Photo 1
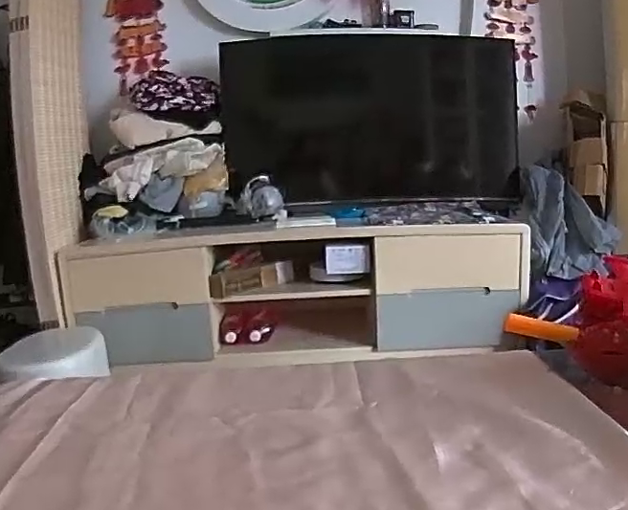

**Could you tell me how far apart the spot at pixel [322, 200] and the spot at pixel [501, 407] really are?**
About 1.55 m.

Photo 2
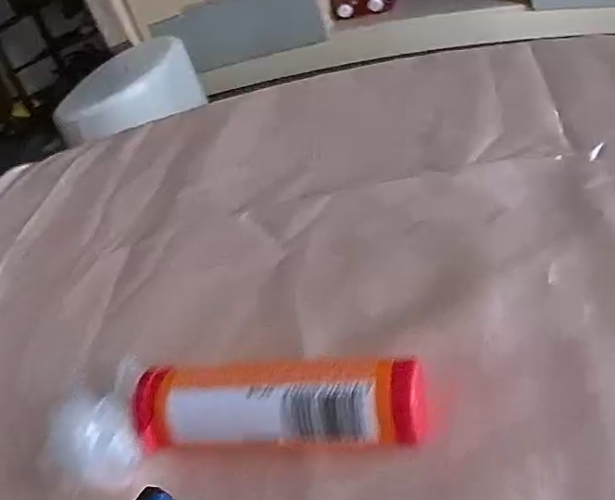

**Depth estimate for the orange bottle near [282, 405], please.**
About 0.17 m.

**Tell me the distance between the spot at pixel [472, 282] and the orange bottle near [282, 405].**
About 0.09 m.

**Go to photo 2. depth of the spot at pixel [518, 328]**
About 0.19 m.

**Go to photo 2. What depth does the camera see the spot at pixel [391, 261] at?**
About 0.23 m.

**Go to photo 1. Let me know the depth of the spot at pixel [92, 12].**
About 2.13 m.

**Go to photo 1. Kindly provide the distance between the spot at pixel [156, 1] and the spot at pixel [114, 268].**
About 1.11 m.

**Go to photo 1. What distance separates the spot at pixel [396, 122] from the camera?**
About 2.09 m.

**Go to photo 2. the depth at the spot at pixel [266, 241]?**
About 0.27 m.

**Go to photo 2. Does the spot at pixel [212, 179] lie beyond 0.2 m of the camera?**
Yes.

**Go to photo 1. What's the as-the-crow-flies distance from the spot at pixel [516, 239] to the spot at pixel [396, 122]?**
About 0.64 m.

